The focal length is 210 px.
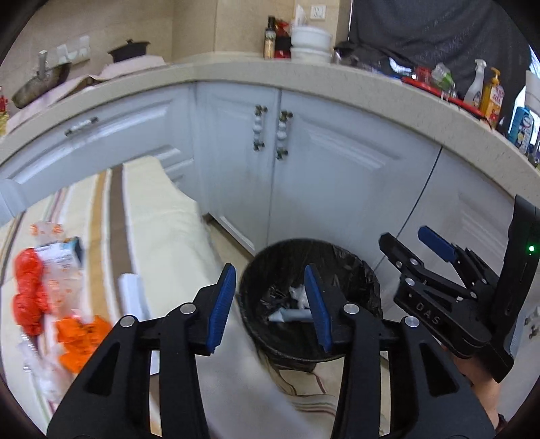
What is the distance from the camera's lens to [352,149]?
35.1 centimetres

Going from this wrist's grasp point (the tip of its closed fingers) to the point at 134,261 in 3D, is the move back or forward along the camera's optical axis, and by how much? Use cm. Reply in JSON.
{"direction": "forward", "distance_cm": 4.5}

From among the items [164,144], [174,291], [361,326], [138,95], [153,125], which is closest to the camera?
[361,326]

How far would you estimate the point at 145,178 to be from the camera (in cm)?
29.4

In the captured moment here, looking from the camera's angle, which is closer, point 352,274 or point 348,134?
point 348,134

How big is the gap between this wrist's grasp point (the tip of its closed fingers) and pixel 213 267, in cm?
8.8

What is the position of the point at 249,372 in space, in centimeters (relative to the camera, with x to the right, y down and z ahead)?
(-1.5, 10.9, 11.7)

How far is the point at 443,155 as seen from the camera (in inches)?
9.03

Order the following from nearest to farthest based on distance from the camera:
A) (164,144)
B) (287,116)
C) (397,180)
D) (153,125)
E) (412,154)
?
(412,154) → (397,180) → (287,116) → (153,125) → (164,144)

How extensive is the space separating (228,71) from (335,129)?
0.33 meters

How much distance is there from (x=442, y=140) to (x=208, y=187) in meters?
0.85

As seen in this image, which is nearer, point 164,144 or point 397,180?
point 397,180

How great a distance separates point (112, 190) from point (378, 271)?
1.836 feet

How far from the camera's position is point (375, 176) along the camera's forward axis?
0.34 meters

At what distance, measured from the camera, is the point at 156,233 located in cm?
20.6

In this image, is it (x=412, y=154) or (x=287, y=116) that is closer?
(x=412, y=154)

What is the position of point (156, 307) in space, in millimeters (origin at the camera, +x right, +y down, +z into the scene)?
(-97, 75, 145)

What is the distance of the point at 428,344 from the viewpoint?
0.05 metres

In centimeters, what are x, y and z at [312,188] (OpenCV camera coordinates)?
(9.5, -6.9, 46.7)

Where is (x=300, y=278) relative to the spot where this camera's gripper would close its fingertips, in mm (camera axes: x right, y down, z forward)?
(69, 106, 340)

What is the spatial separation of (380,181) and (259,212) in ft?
1.34

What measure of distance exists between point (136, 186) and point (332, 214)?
1.307 ft

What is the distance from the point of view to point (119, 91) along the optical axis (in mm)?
401

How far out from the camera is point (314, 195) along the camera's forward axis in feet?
1.55

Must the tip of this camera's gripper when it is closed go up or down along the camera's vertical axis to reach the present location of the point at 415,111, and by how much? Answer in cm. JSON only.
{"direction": "up", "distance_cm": 18.5}

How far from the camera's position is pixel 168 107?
57.4cm

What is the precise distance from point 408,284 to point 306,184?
1.272ft
